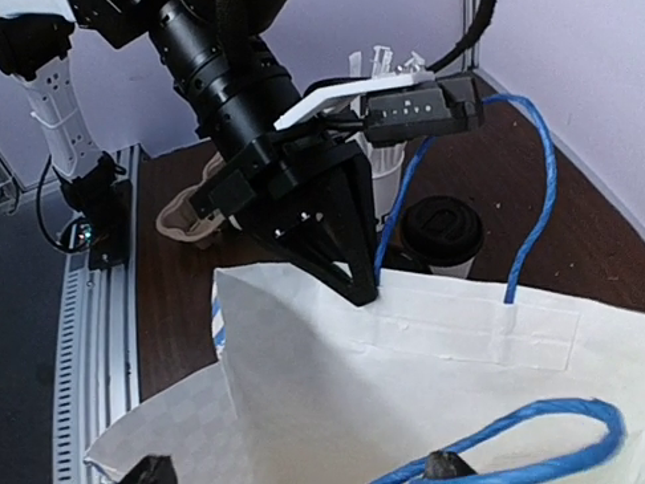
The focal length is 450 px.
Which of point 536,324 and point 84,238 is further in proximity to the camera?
point 84,238

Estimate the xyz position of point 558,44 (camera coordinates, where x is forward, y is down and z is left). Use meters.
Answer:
(0.628, -0.323, -0.394)

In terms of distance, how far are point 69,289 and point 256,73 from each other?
54.2 cm

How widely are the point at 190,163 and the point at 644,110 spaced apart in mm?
736

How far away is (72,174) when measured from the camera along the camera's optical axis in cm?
53.8

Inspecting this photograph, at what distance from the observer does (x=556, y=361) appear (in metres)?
0.23

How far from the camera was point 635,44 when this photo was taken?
0.47 meters

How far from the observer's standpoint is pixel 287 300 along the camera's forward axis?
269mm

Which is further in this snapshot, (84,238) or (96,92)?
(96,92)

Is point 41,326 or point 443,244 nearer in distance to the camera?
point 443,244

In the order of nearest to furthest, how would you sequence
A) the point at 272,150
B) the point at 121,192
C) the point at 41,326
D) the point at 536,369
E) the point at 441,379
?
the point at 272,150 < the point at 536,369 < the point at 441,379 < the point at 41,326 < the point at 121,192

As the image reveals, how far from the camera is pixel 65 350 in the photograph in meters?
0.53

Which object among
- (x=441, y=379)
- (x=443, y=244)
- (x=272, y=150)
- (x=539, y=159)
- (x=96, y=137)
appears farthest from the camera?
(x=96, y=137)

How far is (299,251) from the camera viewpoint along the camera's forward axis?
9.76 inches

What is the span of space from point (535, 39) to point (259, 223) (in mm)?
694

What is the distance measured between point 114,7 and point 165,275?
0.45m

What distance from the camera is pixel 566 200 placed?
59.9 centimetres

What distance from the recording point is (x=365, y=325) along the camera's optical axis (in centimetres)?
26.5

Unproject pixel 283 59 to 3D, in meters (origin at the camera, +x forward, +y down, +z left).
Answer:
(0.809, -0.349, 0.072)

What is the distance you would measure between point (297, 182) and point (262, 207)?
0.03m

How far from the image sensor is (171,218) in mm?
631

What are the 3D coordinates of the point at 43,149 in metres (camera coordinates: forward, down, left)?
(0.762, -0.185, 0.552)

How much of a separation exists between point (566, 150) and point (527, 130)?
3.03 inches
